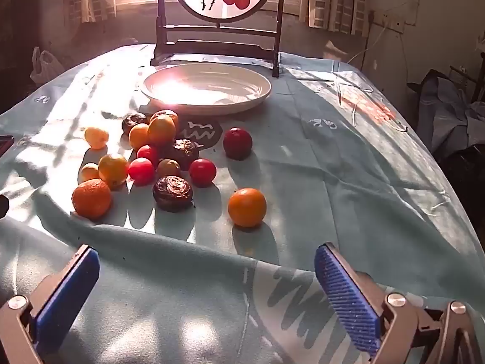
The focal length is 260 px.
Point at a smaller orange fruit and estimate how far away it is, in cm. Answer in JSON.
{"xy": [248, 206], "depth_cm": 23.9}
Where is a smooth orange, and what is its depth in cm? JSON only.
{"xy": [138, 138], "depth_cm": 34.5}
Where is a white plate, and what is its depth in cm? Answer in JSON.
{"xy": [201, 87], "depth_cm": 53.3}
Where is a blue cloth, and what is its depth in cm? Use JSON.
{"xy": [206, 322], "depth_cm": 16.2}
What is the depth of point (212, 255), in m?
0.199
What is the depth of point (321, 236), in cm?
23.4
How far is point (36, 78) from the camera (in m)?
1.100
